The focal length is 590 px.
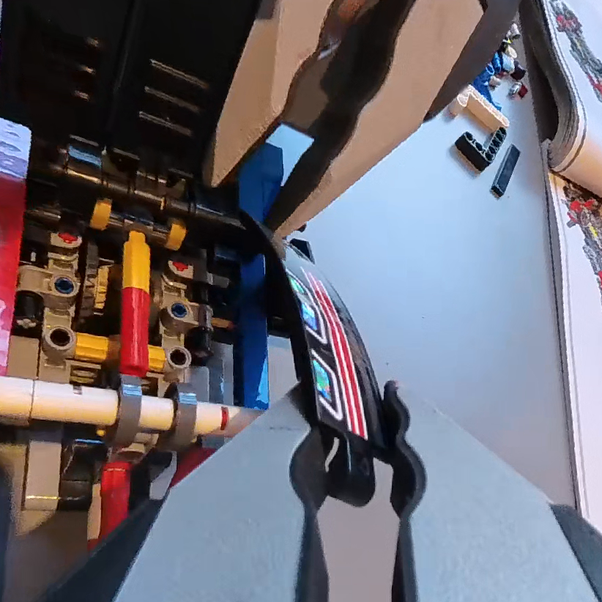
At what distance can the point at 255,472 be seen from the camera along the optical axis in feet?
0.325

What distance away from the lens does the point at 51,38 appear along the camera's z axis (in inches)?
5.85

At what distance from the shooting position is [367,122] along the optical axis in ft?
0.630

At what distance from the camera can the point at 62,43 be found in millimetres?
150

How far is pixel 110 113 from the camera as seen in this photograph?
0.163 m

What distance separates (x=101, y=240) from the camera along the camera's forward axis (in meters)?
0.174

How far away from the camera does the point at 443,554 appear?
3.04 inches

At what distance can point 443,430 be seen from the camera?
10.9 centimetres
